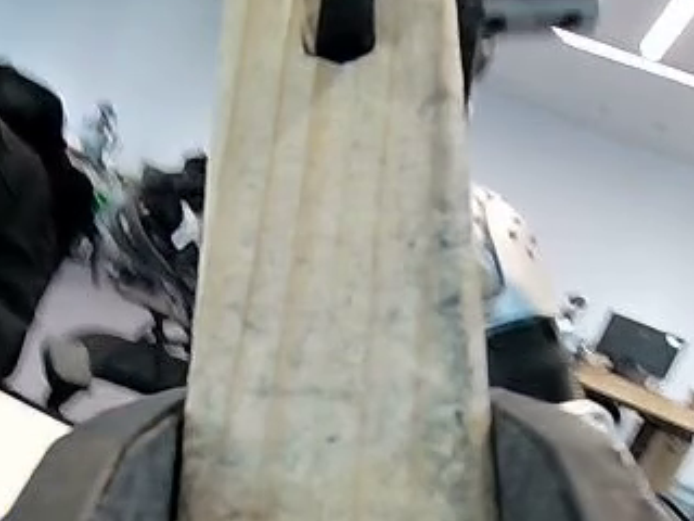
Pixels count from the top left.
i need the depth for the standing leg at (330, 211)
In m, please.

~0.100 m.

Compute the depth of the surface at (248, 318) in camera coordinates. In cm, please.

~9.3 cm.

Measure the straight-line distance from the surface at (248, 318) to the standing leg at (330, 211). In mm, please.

~21 mm.

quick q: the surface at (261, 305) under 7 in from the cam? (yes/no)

Yes.

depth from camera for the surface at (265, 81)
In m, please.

~0.111 m.

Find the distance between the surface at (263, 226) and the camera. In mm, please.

~99 mm.

